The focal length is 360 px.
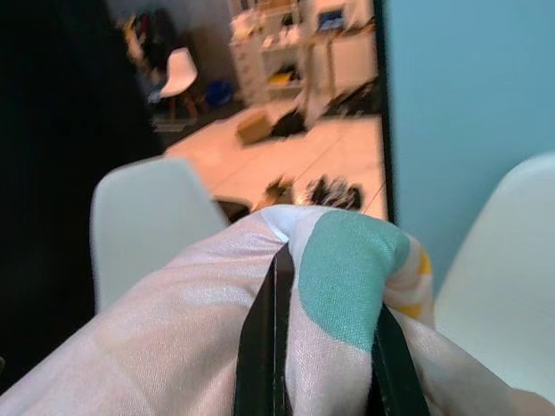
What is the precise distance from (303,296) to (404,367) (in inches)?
0.85

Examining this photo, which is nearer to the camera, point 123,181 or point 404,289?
point 404,289

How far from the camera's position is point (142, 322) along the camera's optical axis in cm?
9.4

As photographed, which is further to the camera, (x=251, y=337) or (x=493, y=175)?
(x=493, y=175)

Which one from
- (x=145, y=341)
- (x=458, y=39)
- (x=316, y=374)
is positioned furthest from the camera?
(x=458, y=39)

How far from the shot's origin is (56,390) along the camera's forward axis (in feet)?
0.273

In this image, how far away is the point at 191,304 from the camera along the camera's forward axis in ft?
0.329

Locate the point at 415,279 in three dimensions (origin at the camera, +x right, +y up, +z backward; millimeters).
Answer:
(39, -20, -102)

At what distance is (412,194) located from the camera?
23.15 inches

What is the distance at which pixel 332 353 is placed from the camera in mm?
63

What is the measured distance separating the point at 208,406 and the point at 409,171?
553mm

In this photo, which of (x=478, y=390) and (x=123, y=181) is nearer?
(x=478, y=390)

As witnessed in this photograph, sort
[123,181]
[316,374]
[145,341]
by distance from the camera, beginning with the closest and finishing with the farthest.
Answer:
[316,374] → [145,341] → [123,181]

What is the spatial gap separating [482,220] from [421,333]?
48.2 cm

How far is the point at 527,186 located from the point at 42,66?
101.3cm

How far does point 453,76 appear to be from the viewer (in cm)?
46.7

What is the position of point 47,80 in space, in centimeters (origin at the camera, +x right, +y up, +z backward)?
(-56.0, 31.1, -87.6)

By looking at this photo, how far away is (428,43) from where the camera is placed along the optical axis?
18.25 inches

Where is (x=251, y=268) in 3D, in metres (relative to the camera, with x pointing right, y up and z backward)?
(-0.008, -0.020, -0.118)

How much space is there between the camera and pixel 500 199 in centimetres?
47.3

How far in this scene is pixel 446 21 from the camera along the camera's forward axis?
44.2 cm

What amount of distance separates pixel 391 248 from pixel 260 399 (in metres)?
0.039
